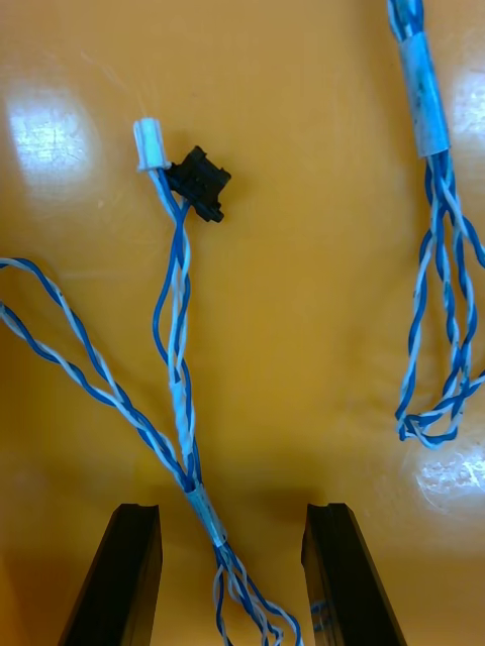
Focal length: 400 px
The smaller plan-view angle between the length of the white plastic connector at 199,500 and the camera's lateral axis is 71°.
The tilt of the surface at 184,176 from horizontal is 1°.
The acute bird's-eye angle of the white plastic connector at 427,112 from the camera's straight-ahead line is 24°.
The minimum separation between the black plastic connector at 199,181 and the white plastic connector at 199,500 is 6.3 cm.
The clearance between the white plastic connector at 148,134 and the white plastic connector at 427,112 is 4.2 cm.
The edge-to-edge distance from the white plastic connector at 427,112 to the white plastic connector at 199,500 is 8.6 cm.
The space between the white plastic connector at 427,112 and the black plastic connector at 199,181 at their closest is 3.4 cm.
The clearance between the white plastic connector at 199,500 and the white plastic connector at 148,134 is 7.2 cm.
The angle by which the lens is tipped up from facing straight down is 19°.
